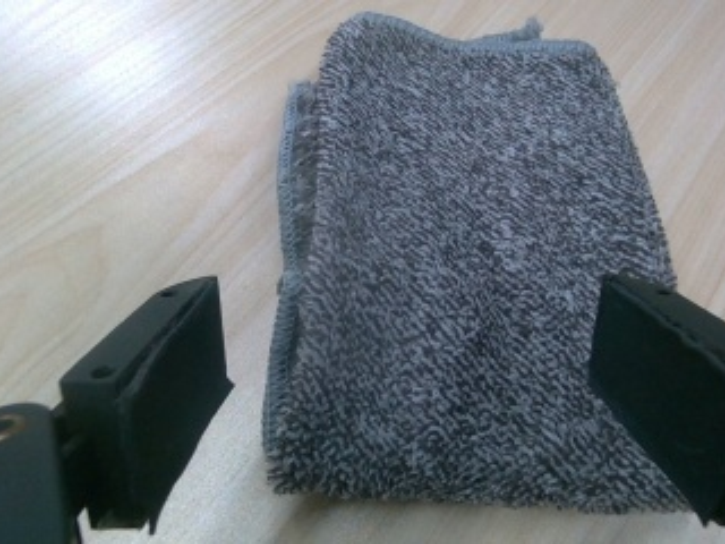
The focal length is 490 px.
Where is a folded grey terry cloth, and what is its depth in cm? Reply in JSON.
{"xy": [470, 282], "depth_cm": 12.7}
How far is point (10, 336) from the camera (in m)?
0.145
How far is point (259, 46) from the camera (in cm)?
20.3
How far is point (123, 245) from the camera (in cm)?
15.9
